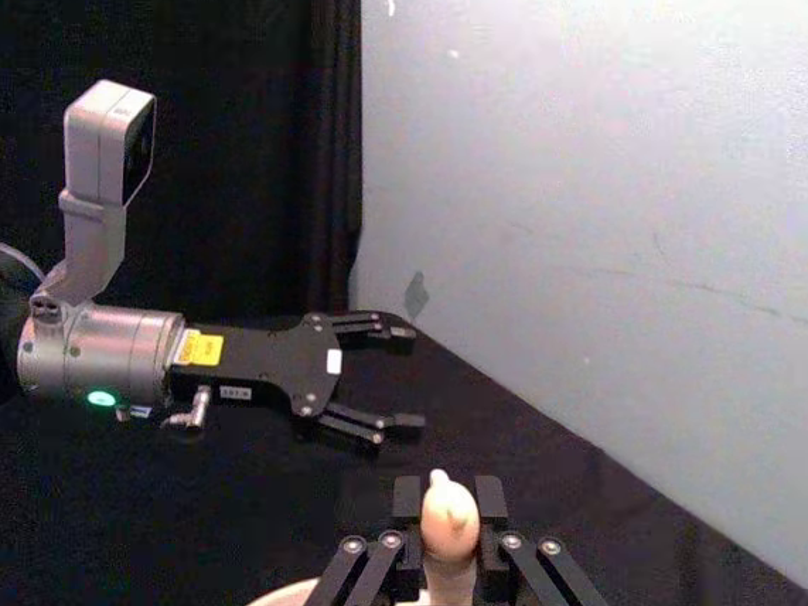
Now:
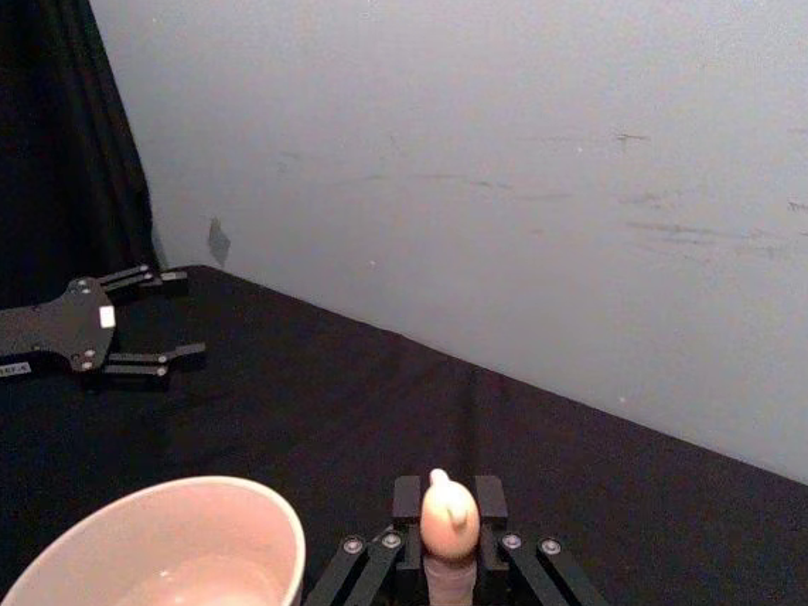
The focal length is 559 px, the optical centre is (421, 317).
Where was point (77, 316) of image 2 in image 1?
[306, 354]
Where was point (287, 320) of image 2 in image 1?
[474, 396]
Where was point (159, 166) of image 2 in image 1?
[378, 212]
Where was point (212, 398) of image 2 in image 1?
[391, 464]
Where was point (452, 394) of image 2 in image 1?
[667, 547]
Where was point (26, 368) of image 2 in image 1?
[247, 395]
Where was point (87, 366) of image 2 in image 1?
[306, 411]
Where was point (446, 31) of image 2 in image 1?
[766, 131]
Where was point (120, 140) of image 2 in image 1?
[351, 182]
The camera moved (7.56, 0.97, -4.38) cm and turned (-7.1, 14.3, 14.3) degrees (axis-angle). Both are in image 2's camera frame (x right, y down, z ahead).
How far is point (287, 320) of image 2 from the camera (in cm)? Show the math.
In image 1: (474, 396)
Lens distortion: small
Without the rotation = (474, 396) rotated by (7.1, -14.3, -14.3) degrees = (344, 329)
Shift in x = 344 - 287 = 57 px
Pixels from centre = 344 - 421 = -77 px
Depth = (focal length * move right - pixels from centre * move ahead) / shift = (559 * 7.56 - (-77) * (-4.38)) / 57 = (4226.04 - 337.26) / 57 = 3888.78 / 57 = 68.2 cm
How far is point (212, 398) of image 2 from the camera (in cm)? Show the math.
In image 1: (391, 464)
Lens distortion: small
Without the rotation = (391, 464) rotated by (7.1, -14.3, -14.3) degrees = (280, 417)
Shift in x = 280 - 212 = 68 px
Pixels from centre = 280 - 421 = -141 px
Depth = (focal length * move right - pixels from centre * move ahead) / shift = (559 * 7.56 - (-141) * (-4.38)) / 68 = (4226.04 - 617.58) / 68 = 3608.46 / 68 = 53.1 cm
